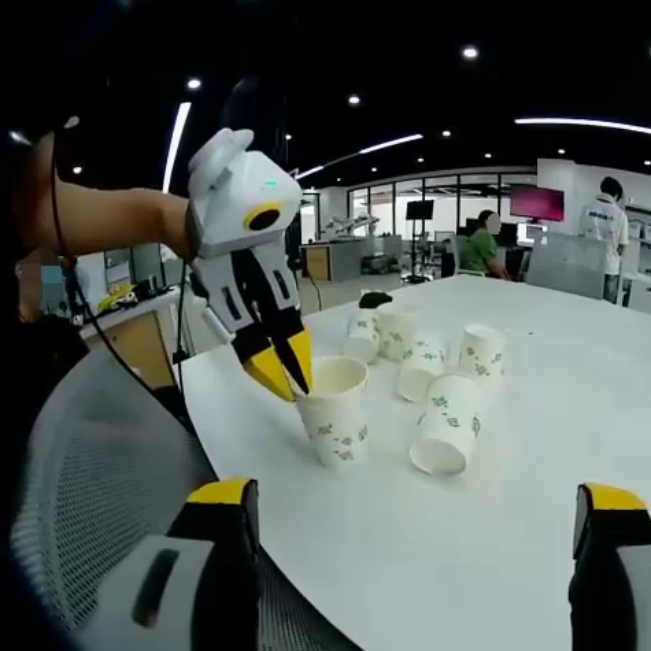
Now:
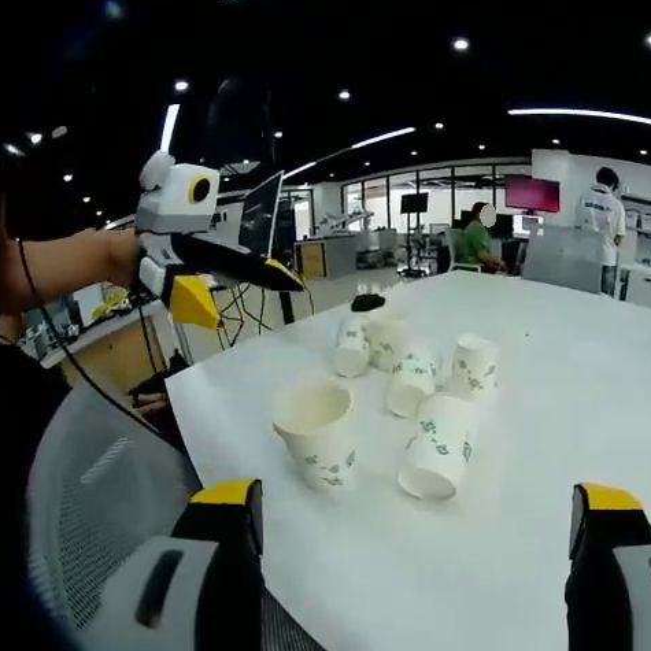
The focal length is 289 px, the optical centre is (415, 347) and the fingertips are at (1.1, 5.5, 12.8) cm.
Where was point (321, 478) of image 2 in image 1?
[333, 451]
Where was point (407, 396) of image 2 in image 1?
[417, 380]
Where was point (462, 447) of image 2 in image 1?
[472, 422]
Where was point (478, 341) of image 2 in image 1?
[486, 330]
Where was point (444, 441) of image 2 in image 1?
[455, 414]
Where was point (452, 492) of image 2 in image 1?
[462, 467]
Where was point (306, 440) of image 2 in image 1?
[322, 405]
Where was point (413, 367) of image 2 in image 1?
[423, 353]
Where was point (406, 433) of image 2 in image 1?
[416, 413]
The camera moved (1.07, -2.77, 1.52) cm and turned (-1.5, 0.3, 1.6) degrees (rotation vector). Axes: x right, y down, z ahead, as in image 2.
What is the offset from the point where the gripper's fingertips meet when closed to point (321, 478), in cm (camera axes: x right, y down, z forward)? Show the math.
Same point in image 1: (333, 451)
Lens distortion: too large to triangulate
Estimated depth ~ 23.4 cm
Right of the camera ~ -8.5 cm
Down from the camera ~ 12.0 cm
From the fingertips = (right, down, depth) - fingertips = (-8.5, 12.0, 23.4) - (1.1, 5.5, 12.8) = (-9.6, 6.5, 10.6) cm
If I closed now, would that point be between the fingertips? no
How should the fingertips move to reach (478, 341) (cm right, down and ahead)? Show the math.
Same point in image 1: (486, 330)
Lens distortion: small
Corrected for the turn = (486, 330) rotated by (1.5, -0.3, -1.6) degrees = (484, 320)
Disparity in y = 320 - 341 = -21 px
Pixels from centre = 320 - 347 = -27 px
Depth = (focal length * move down - pixels from centre * move ahead) / disparity = (289 * (-2.77) - (-27) * 1.52) / (-21) = (-800.53 - (-41.04)) / (-21) = -759.49 / (-21) = 36.2 cm
Right of the camera ~ 8.1 cm
Down from the camera ~ -0.7 cm
From the fingertips = (right, down, depth) - fingertips = (8.1, -0.7, 36.2) - (1.1, 5.5, 12.8) = (7.0, -6.2, 23.4) cm
If I closed now, would that point be between the fingertips? no
